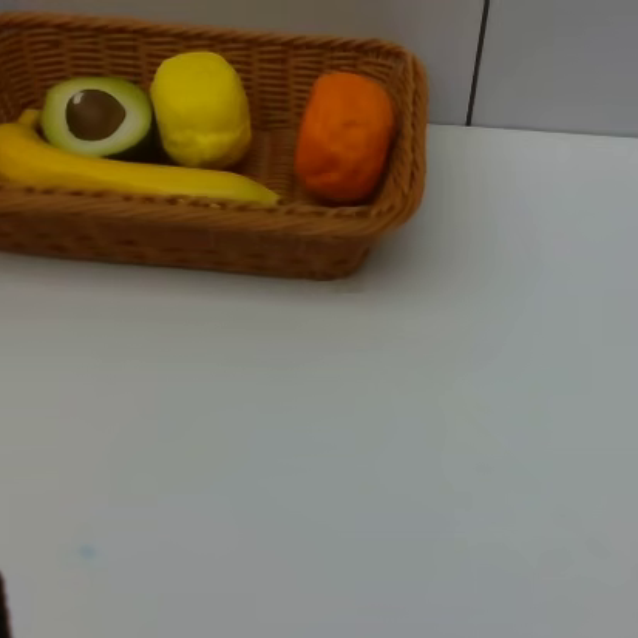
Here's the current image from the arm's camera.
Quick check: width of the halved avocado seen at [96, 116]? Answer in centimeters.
6.9
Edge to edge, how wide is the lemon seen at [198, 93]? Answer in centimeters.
5.3
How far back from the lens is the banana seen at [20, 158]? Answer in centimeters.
54.2
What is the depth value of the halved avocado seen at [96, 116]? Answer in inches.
22.0
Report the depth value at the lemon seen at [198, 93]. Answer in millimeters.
551
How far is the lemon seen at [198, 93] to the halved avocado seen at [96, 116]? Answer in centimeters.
6.3
